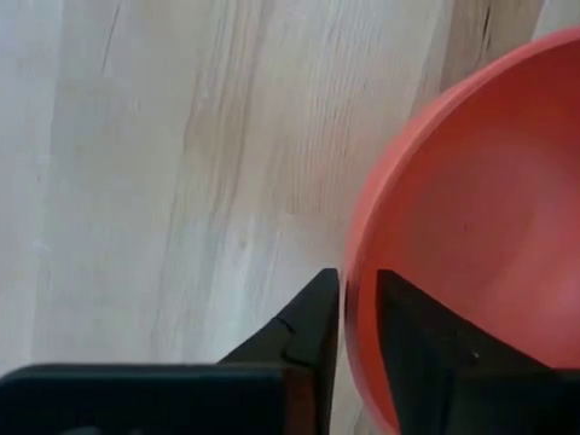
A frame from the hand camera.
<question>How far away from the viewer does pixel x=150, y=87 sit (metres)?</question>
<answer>~0.16 m</answer>
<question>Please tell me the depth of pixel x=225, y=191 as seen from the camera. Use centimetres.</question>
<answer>~17 cm</answer>
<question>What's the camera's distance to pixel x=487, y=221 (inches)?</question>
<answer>~6 in</answer>
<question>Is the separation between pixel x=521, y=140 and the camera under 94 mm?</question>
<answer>no</answer>
